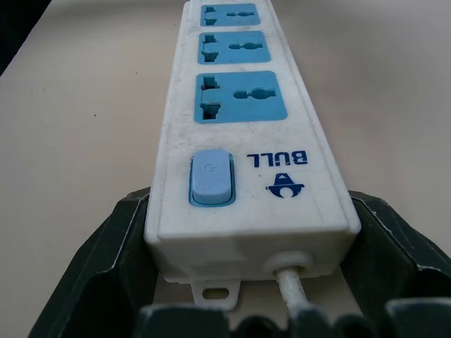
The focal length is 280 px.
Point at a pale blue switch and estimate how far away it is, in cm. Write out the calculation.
Pixel: (210, 170)
Opposite edges: (191, 177), (230, 177)
Span in the image = 230 - 191 = 39 px
Actual span ≈ 1.0 cm
Distance from the camera = focal length * actual span / span in the image = 280 * 1.0 / 39 = 7.2 cm
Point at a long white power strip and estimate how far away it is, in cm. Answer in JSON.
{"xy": [251, 203], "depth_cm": 7.1}
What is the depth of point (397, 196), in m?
0.110
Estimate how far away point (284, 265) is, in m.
0.074
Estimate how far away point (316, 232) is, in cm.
6.6
